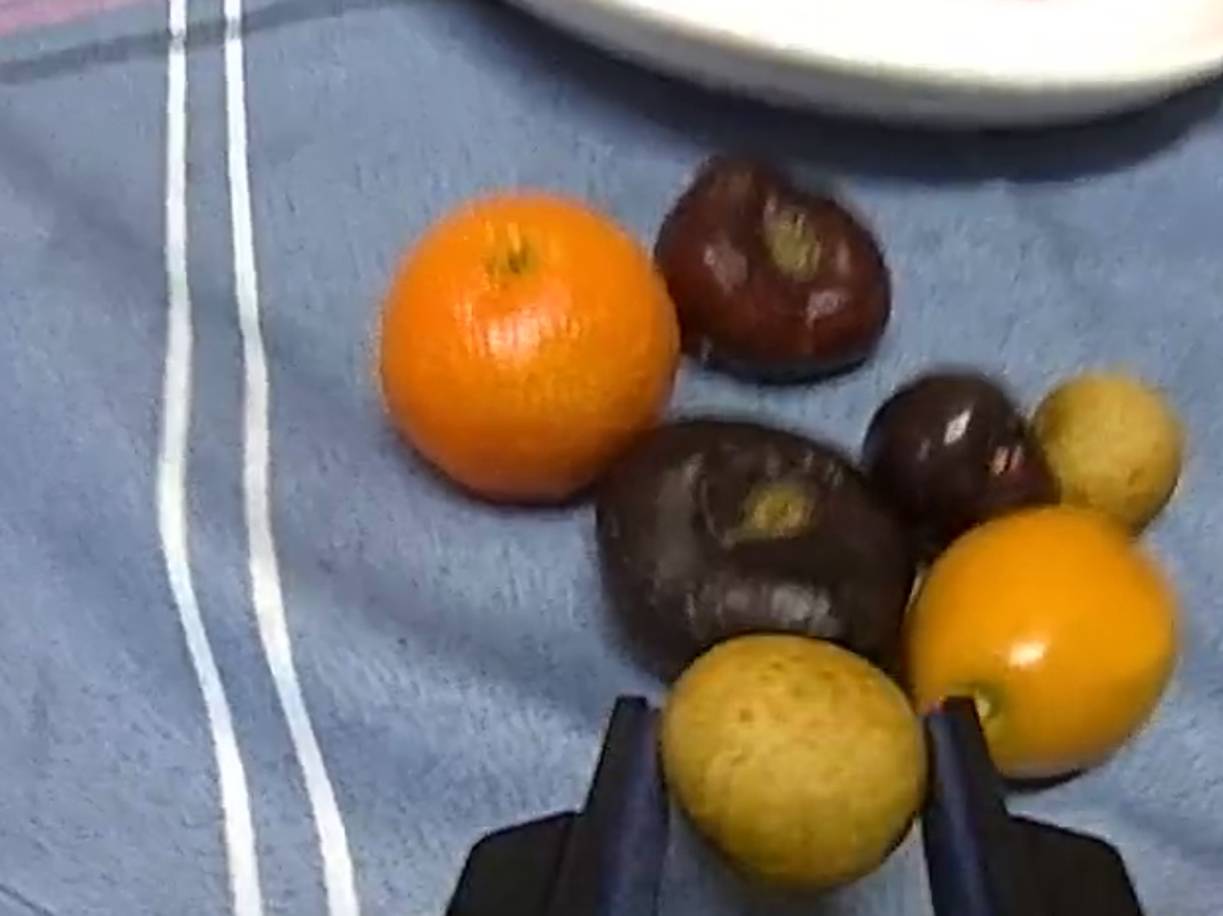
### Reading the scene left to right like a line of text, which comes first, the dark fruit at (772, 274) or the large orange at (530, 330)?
The large orange.

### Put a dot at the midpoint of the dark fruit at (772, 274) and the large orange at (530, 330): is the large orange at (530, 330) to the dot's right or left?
Left.

